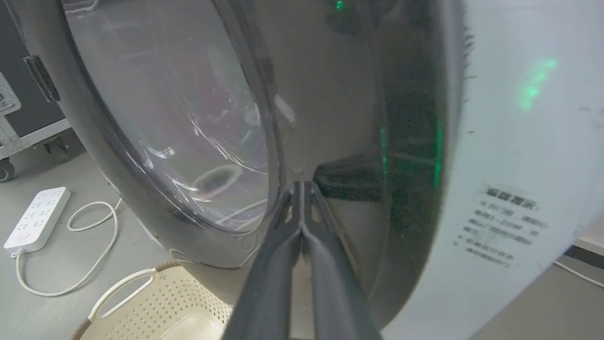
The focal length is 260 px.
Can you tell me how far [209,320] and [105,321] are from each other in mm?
188

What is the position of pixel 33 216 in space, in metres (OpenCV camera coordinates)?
(-0.807, 0.138, 0.717)

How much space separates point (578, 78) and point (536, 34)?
2.0 centimetres

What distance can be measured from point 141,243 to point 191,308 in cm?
27.0

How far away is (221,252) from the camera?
27.4cm

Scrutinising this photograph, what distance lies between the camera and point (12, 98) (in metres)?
0.74

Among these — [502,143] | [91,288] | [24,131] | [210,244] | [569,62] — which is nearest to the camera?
[569,62]

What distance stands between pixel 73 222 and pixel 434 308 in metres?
0.96

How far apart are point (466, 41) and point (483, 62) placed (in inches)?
0.42

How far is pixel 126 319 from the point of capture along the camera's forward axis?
0.43 metres

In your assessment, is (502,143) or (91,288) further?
(91,288)

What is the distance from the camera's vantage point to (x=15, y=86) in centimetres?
73.6

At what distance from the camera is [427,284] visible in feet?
0.57

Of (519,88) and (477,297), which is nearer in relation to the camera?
(519,88)

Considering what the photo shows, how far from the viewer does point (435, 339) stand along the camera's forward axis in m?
0.20

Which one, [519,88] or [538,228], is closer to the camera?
[519,88]

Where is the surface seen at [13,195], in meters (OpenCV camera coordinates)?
(-1.011, 0.089, 0.830)

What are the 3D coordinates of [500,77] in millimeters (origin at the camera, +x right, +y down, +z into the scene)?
(74, -35, 96)

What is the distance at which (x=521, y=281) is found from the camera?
0.13m

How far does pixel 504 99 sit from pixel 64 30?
0.40 m

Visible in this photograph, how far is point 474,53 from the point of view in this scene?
0.317ft

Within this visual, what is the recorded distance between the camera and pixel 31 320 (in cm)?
51.4

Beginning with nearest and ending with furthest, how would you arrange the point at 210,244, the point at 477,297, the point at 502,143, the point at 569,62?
the point at 569,62, the point at 502,143, the point at 477,297, the point at 210,244
